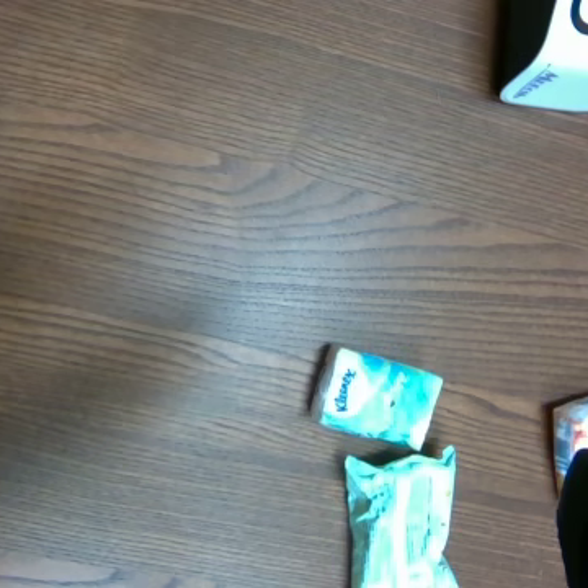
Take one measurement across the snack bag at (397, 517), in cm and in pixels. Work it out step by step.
True span: about 6.7 cm
Endpoints: (350, 518), (450, 516)
Apparent span = sqrt((450 - 350)^2 + (518 - 516)^2) = 100 px
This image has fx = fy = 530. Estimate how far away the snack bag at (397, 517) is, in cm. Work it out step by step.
Distance from the camera = focal length * true span / apparent span = 530 * 6.7 / 100 = 35.5 cm
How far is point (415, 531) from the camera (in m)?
0.353
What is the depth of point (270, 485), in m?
0.364
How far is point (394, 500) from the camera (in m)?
0.348
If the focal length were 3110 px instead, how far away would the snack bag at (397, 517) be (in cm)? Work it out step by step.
Distance from the camera = focal length * true span / apparent span = 3110 * 6.7 / 100 = 208.4 cm
